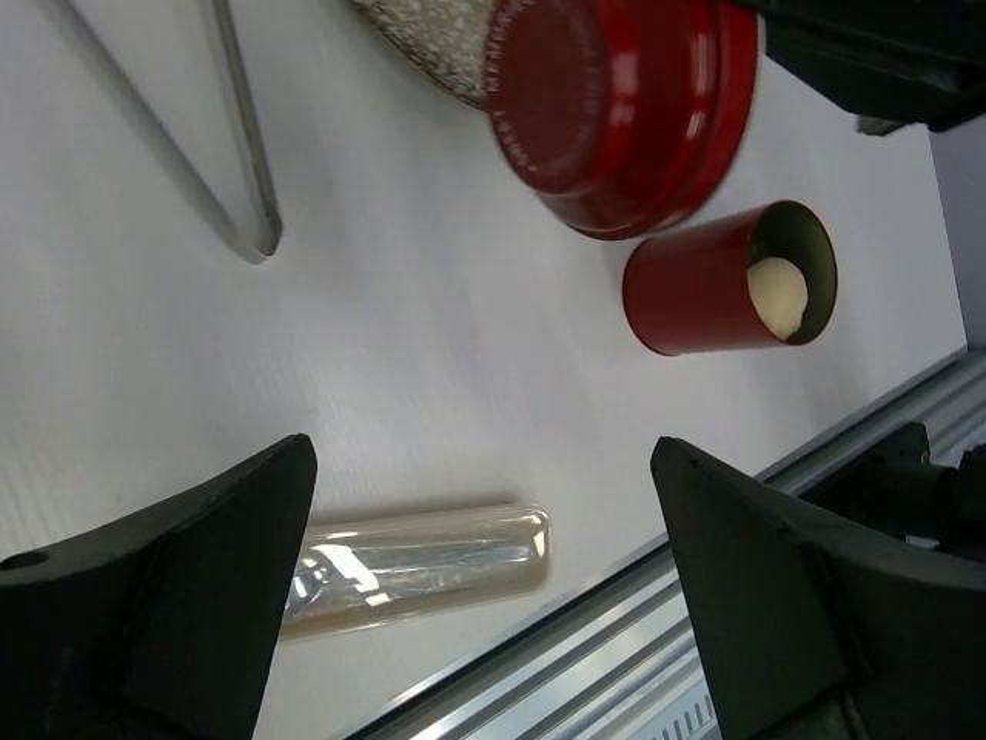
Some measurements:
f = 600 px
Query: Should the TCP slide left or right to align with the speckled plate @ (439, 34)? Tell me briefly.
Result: Left!
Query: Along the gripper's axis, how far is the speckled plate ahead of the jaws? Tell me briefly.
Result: About 0.279 m along the axis.
